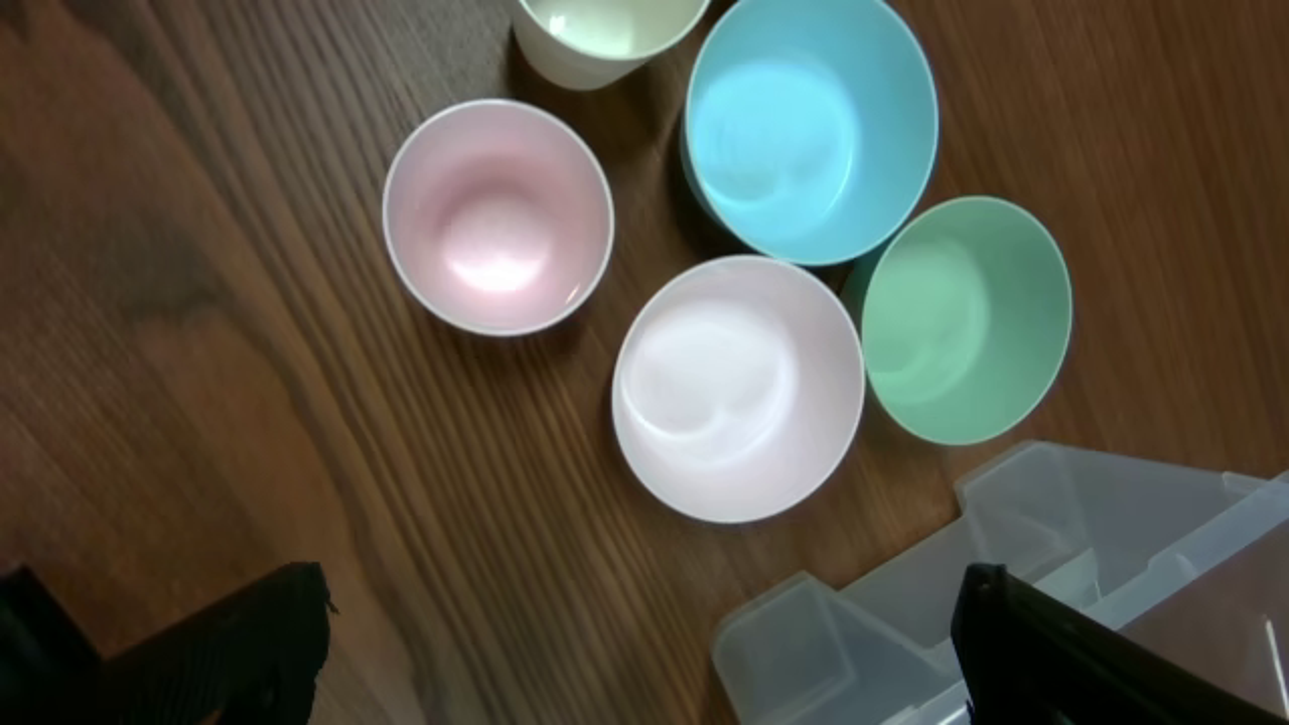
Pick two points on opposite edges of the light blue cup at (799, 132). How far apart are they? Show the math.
Actual size ~ 11.4 cm
Endpoints: (685, 132), (937, 132)
Size in the image = 937 - 685 = 252 px
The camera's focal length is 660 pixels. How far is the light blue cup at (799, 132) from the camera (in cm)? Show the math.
Depth = focal length * actual size / size in the image = 660 * 11.4 / 252 = 29.9 cm
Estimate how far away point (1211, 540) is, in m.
0.251
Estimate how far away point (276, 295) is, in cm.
27.9
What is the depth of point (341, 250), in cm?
28.3
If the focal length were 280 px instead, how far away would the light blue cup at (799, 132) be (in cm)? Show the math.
Depth = focal length * actual size / size in the image = 280 * 11.4 / 252 = 12.7 cm
